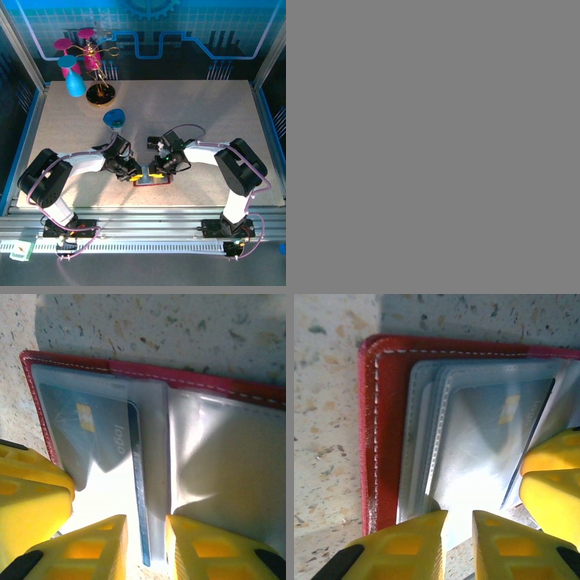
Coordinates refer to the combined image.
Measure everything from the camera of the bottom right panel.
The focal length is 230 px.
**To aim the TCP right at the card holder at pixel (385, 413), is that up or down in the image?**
Up.

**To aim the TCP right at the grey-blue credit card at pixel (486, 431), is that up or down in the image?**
Up.

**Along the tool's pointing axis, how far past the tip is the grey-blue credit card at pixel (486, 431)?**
Approximately 0.8cm.

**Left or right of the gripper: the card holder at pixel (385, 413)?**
Left.

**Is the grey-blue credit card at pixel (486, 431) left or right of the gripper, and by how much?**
0.9cm to the right.

